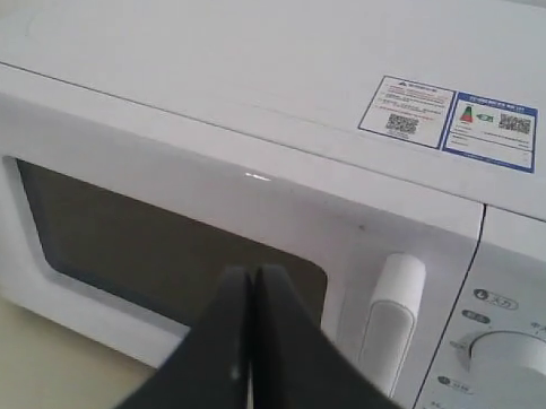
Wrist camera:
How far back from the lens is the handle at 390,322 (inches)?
about 10.0 inches
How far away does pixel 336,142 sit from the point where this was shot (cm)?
about 30.2 centimeters
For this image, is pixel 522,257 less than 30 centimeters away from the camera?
yes
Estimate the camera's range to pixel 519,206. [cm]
about 26.4 centimeters
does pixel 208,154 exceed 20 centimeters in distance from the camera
yes
